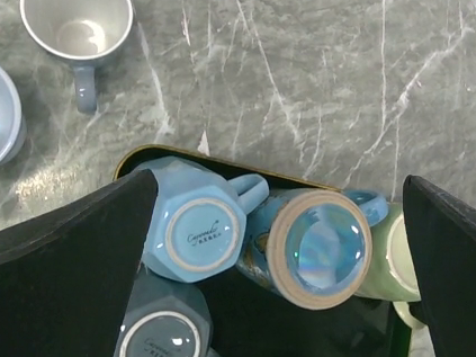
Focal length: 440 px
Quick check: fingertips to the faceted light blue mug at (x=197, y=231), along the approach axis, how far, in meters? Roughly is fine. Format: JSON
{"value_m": 0.04}
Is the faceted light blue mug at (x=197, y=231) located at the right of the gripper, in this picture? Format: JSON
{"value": false}
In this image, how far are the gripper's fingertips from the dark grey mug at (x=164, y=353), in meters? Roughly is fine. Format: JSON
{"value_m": 0.18}
